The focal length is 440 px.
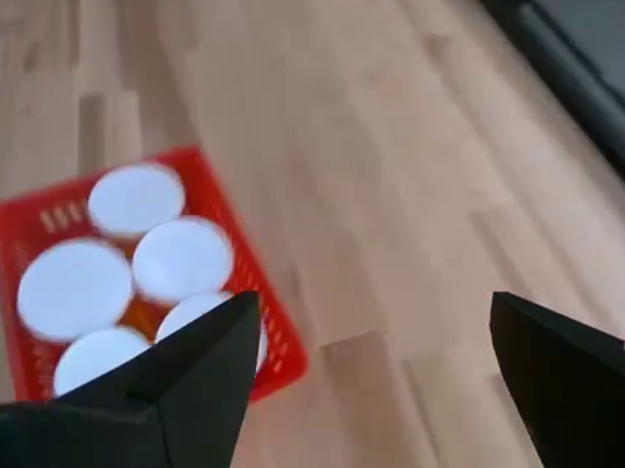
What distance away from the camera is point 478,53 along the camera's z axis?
0.429 metres

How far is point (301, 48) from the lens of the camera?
41.8cm

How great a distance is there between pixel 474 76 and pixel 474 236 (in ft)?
0.601

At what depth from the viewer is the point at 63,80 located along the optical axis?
0.375 meters

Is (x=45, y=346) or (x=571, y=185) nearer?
(x=45, y=346)

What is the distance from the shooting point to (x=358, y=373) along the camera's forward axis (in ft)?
0.837

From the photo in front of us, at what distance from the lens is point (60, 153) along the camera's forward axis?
0.334 meters

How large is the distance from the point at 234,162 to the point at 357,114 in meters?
0.113

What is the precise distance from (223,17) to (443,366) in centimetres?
38.0

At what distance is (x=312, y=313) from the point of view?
274mm

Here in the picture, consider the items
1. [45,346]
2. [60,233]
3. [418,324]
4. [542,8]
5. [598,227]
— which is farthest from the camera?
[542,8]

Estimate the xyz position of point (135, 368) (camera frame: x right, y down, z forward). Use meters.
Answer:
(-0.027, 0.021, 0.069)

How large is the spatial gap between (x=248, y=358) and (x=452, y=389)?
193 mm

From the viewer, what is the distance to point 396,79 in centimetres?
40.1

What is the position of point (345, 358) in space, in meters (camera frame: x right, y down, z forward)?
(0.020, 0.073, 0.260)

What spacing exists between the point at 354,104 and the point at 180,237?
0.221 meters

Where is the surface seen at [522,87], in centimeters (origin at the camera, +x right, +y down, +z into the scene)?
(19.9, -13.9, 40.4)

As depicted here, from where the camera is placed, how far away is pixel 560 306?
28.3 cm

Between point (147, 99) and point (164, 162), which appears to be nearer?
point (164, 162)

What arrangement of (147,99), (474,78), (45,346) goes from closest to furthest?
1. (45,346)
2. (147,99)
3. (474,78)

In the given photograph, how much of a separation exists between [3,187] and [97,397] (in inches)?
12.50

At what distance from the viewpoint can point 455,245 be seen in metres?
0.306

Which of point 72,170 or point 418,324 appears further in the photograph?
point 72,170
